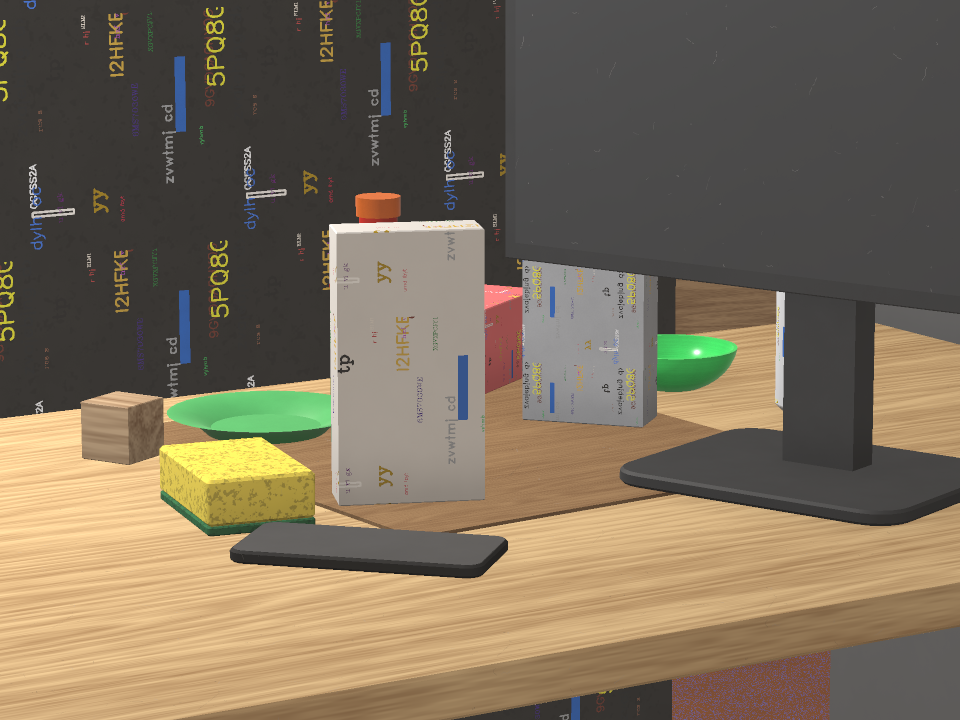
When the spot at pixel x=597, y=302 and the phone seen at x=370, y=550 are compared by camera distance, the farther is the spot at pixel x=597, y=302.
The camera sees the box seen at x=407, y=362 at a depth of two hundred twenty-six centimetres.
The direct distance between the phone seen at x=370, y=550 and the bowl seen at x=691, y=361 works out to fifty-three centimetres.
